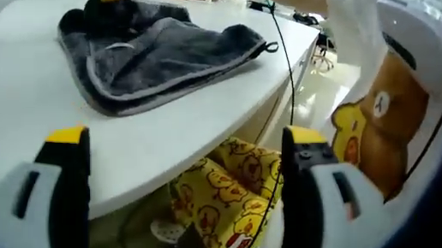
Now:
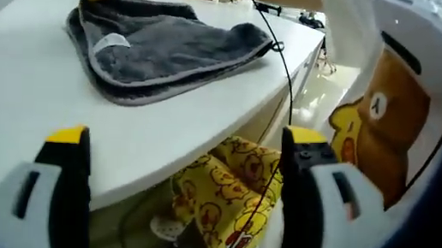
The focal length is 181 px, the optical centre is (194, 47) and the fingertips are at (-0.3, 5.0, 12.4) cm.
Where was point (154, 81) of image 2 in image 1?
[144, 92]
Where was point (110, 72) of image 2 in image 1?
[102, 82]
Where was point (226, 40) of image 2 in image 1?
[218, 43]
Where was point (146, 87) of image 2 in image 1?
[136, 99]
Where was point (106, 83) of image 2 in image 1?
[98, 94]
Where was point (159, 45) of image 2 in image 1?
[150, 51]
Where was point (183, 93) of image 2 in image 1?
[174, 101]
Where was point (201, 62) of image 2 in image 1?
[191, 68]
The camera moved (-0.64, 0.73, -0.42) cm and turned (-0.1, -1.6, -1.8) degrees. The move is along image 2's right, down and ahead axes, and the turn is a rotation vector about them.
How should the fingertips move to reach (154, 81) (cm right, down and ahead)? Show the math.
In image 1: (144, 92)
Lens distortion: small
Corrected for the turn = (144, 92) rotated by (0.1, 1.6, 1.8) degrees = (148, 90)
Shift in y = 90 - 81 = 9 px, too small to triangulate
Depth ~ 18.7 cm
Right of the camera = (x - centre x) * depth / focal length = (154 - 194) * 18.7 / 181 = -4.1 cm
Down from the camera = (y - centre y) * depth / focal length = (81 - 47) * 18.7 / 181 = 3.5 cm
Offset = (right, down, depth) - fingertips = (-4.1, 3.5, 18.7) - (-0.3, 5.0, 12.4) = (-3.8, -1.5, 6.3) cm
Would the fingertips close on that exact spot? no
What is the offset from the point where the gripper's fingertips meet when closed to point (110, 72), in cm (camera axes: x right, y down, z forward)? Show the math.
In image 1: (102, 82)
Lens distortion: too large to triangulate
Depth ~ 18.2 cm
Right of the camera ~ -9.2 cm
Down from the camera ~ 2.7 cm
Offset = (right, down, depth) - fingertips = (-9.2, 2.7, 18.2) - (-0.3, 5.0, 12.4) = (-8.9, -2.3, 5.8) cm
Would the fingertips close on that exact spot? no
